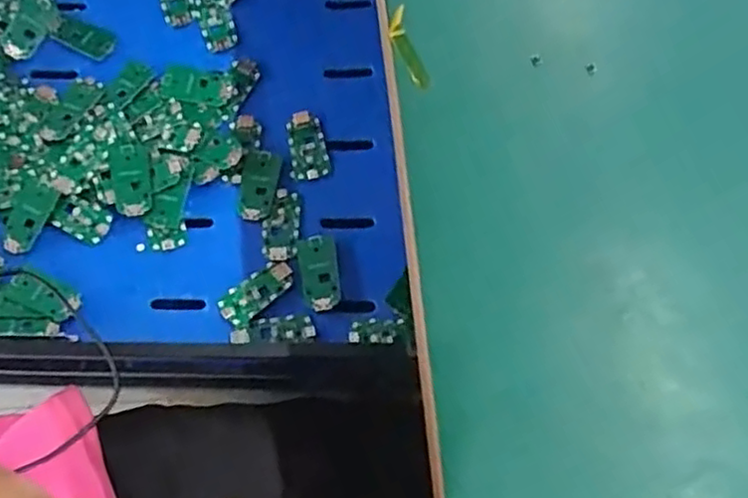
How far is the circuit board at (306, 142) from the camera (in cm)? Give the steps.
Opposite edges: (303, 110), (312, 181)
True span ≈ 6.2 cm
Apparent span = √((312 − 303)² + (181 − 110)²) = 72 px
Focal length ≈ 670 px
Distance = focal length × true span / apparent span = 670 × 6.2 / 72 = 57.7 cm
